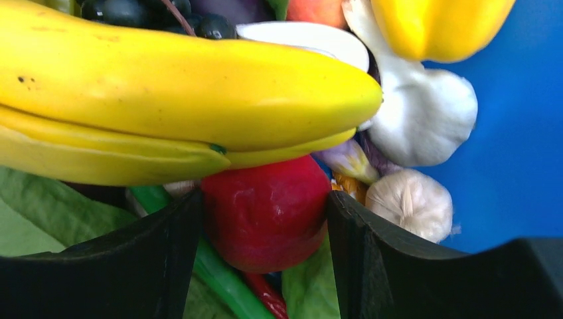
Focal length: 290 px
Could you check if the yellow pepper at (438, 26) is closer to the camera than 300 millimetres? Write 1 for yes and 0 for no.
Answer:
1
From this vantage point, how far off is the round red food at (266, 212)? Roughly is fine.
Answer:
126 millimetres.
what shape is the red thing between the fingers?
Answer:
roughly round
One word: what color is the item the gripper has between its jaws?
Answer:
red
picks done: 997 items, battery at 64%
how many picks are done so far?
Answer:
997 items
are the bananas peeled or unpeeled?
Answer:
unpeeled
